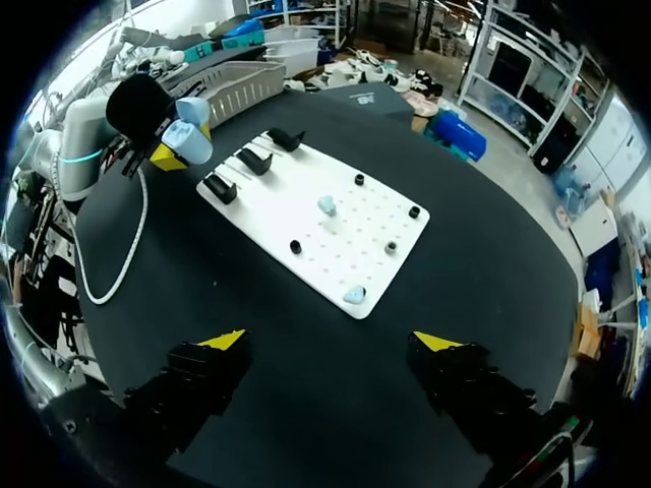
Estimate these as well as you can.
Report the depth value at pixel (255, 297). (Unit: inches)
From the lens, pixel (255, 297) is about 8.4 in away.
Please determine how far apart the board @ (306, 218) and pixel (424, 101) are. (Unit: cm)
From the board @ (306, 218) to pixel (424, 101) it is 96.2 cm.
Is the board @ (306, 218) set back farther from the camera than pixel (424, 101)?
no
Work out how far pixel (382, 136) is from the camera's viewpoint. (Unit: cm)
Pixel (382, 136) sits 32.3 cm from the camera.
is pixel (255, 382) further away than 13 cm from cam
yes
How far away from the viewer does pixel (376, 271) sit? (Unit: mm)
The distance between the lens and pixel (376, 271) is 218 mm.
